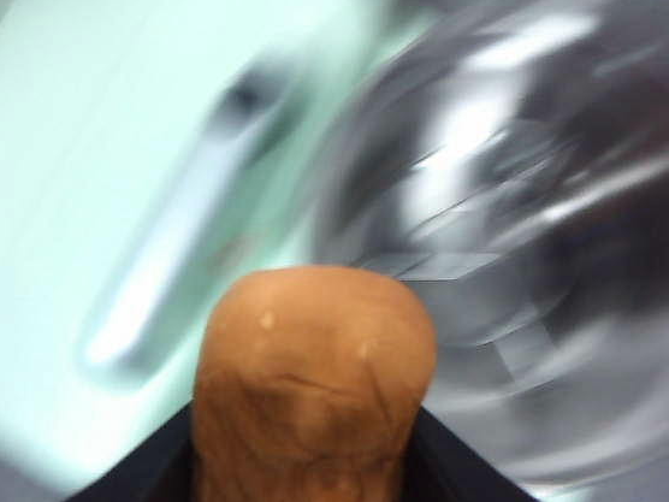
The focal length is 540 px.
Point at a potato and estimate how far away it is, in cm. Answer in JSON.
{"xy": [311, 407], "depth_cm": 9.2}
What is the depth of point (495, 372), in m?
0.20
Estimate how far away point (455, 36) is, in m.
0.17
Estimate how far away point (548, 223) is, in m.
0.21
